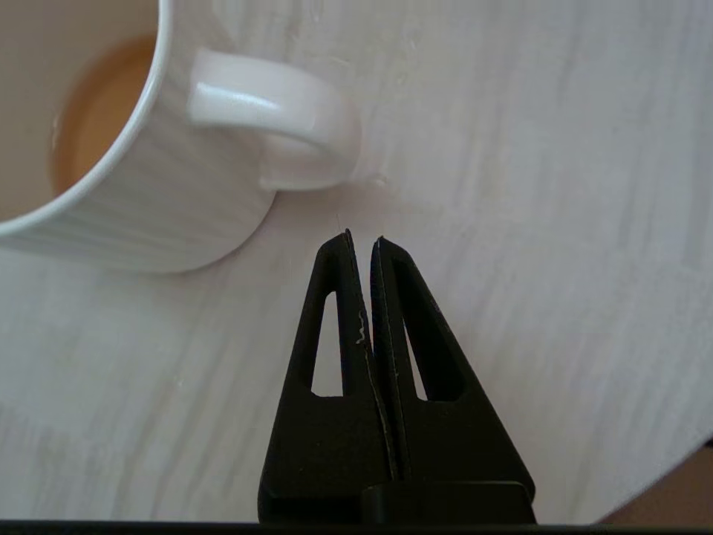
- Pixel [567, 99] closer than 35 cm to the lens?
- yes
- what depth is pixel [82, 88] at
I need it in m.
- 0.174 m
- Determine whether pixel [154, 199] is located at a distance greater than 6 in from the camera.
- no
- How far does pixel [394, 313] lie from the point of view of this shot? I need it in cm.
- 10.3 cm
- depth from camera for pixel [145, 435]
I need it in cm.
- 19.2 cm
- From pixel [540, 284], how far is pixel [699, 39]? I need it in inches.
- 4.2 in
